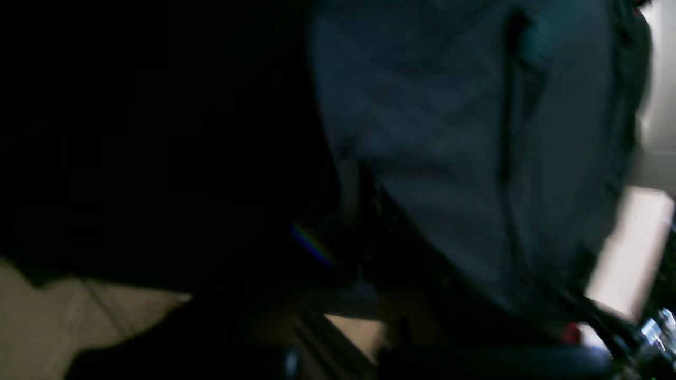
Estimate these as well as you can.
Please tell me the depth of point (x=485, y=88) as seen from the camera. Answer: Around 253 millimetres.
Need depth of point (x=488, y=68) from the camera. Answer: Around 258 millimetres.
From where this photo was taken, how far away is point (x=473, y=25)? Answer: Around 243 millimetres.
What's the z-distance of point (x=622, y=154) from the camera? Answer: Around 507 millimetres.
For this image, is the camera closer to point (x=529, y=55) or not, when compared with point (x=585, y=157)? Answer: Yep.
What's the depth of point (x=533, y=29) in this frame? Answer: Around 280 millimetres.
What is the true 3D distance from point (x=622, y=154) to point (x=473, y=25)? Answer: Around 477 millimetres.
